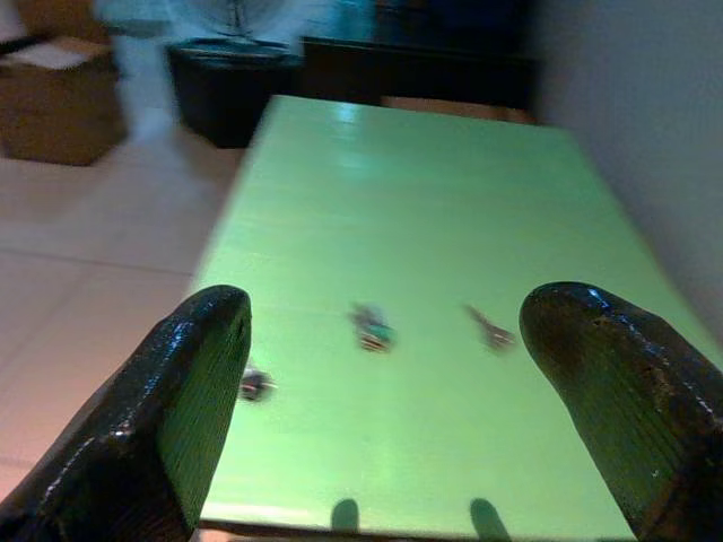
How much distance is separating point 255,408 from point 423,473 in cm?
12.0

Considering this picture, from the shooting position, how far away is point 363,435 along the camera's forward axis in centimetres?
30.5

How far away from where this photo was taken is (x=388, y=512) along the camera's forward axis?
0.27m

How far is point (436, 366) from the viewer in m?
0.35

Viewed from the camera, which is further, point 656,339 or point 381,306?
point 381,306

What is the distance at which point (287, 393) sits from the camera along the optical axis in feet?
1.07

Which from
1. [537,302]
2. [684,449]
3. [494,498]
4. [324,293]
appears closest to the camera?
[684,449]

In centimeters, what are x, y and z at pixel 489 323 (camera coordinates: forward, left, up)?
(38.7, -10.7, -4.4)

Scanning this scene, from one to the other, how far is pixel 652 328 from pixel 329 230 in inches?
16.03

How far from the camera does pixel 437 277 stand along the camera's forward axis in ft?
1.40

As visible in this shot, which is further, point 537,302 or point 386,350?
point 386,350

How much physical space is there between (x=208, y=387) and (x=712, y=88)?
0.59m

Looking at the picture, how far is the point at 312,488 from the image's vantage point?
0.28 metres

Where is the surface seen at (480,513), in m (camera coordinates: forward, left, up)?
(0.273, -0.070, -0.145)

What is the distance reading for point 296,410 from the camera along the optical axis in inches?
12.44

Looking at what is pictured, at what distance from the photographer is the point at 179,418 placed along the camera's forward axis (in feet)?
0.21

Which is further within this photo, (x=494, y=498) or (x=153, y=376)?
(x=494, y=498)

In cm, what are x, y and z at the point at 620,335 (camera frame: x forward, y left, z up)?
(7.3, -4.2, -1.0)

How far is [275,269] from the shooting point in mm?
419

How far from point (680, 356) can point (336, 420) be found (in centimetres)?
26.9

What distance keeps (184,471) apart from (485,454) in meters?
0.27

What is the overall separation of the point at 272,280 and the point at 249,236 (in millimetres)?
69

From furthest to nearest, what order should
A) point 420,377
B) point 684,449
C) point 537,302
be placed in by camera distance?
point 420,377 > point 537,302 > point 684,449
